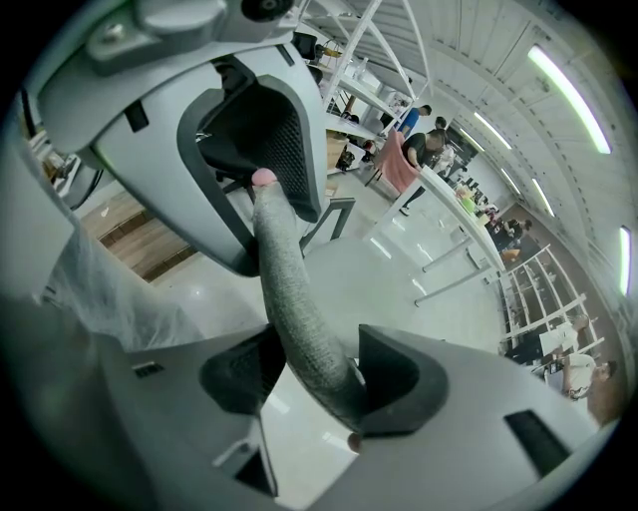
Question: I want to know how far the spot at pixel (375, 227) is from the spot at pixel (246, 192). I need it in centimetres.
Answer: About 110.4 centimetres apart.

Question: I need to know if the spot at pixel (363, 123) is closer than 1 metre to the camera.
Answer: No

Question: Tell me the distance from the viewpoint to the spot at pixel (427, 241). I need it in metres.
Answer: Approximately 1.914 metres.

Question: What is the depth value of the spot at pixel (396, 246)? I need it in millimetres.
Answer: Its depth is about 1536 millimetres.

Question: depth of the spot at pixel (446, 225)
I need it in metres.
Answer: About 2.763 metres.

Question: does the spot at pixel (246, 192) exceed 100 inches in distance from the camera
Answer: No

